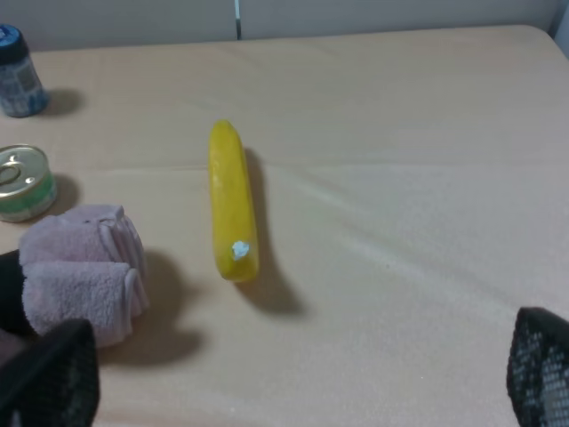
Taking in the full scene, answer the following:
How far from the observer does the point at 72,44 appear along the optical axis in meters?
0.69

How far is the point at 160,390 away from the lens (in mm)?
388

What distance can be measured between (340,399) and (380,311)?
0.08m

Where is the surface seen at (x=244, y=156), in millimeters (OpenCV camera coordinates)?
(-38, -53, 500)

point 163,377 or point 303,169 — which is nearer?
point 163,377

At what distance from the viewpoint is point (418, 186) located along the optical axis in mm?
521

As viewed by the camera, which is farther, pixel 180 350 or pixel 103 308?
pixel 180 350

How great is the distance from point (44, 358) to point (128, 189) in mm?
440

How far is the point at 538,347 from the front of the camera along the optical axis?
102 mm

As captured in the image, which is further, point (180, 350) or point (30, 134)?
point (30, 134)

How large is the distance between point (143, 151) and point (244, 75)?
16.3 centimetres

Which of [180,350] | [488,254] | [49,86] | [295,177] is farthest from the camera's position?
[49,86]

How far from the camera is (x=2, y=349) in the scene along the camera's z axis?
36.8 cm

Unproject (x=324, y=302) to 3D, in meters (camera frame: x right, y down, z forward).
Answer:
(0.031, 0.072, 0.435)

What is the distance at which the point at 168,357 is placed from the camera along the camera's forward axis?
0.40 meters

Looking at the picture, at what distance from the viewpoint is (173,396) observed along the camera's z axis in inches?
15.15

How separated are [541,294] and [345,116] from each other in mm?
266

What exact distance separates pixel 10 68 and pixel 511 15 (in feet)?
2.00

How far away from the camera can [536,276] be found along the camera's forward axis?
0.45 m

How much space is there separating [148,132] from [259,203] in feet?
0.51

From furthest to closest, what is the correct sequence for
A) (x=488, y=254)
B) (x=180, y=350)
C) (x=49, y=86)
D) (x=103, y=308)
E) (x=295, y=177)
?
(x=49, y=86) → (x=295, y=177) → (x=488, y=254) → (x=180, y=350) → (x=103, y=308)

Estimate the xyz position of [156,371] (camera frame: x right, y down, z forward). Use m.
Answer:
(-0.095, 0.115, 0.397)

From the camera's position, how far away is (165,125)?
57.6 centimetres
